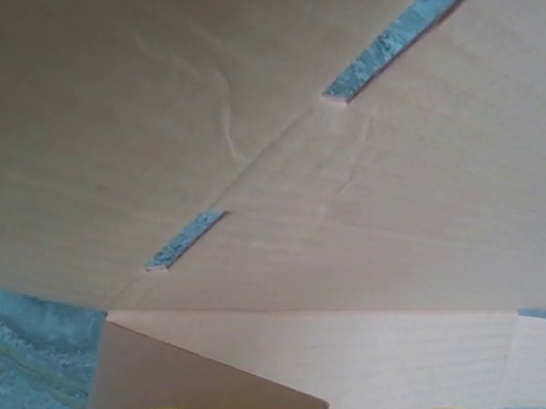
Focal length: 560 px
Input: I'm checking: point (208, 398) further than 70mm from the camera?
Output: Yep.
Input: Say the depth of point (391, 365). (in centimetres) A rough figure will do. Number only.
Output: 16
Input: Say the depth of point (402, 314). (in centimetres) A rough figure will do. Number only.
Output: 16
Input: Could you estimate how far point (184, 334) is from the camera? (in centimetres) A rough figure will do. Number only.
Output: 11
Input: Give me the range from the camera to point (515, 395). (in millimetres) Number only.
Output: 213
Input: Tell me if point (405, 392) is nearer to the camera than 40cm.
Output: Yep.
